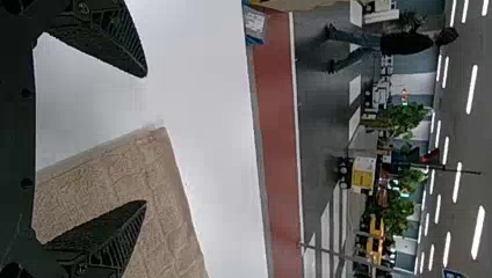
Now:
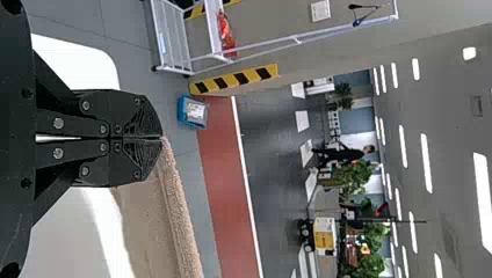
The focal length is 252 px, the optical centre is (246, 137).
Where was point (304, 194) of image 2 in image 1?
[346, 132]
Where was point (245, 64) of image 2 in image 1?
out of view
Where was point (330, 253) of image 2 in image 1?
[365, 191]
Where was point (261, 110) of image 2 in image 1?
[316, 34]
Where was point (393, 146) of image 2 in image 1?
[456, 89]
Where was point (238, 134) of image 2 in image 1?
[292, 58]
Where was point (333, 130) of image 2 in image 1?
[384, 68]
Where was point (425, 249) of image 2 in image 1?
[466, 200]
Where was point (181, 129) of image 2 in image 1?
hidden
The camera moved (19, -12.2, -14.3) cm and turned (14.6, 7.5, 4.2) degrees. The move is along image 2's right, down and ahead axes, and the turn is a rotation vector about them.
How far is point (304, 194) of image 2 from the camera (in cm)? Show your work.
Match in image 1: (346, 132)
Lens distortion: small
Corrected for the turn = (346, 132) rotated by (-14.6, -7.5, -4.2) degrees = (313, 190)
Disparity in x = 313 - 304 = 9 px, too small to triangulate
Depth ≈ 638.6 cm
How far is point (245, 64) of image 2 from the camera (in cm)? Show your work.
Match in image 1: out of view, so can't triangulate
Depth ≈ 195.7 cm
